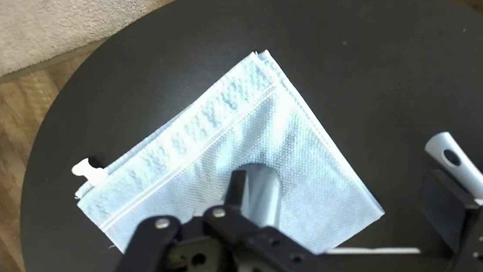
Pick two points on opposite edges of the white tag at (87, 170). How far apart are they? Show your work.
Physical size: about 4.8 cm
Opposite edges: (77, 164), (102, 180)
Apparent size = sqrt((102 - 77)^2 + (180 - 164)^2) = 30 px
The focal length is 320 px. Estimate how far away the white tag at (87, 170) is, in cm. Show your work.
Distance = focal length * physical size / apparent size = 320 * 4.8 / 30 = 51.2 cm
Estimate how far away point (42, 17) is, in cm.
121.3
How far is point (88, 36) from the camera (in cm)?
122.6
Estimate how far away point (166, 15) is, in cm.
45.9
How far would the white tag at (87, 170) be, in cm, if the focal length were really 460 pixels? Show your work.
Distance = focal length * physical size / apparent size = 460 * 4.8 / 30 = 73.6 cm
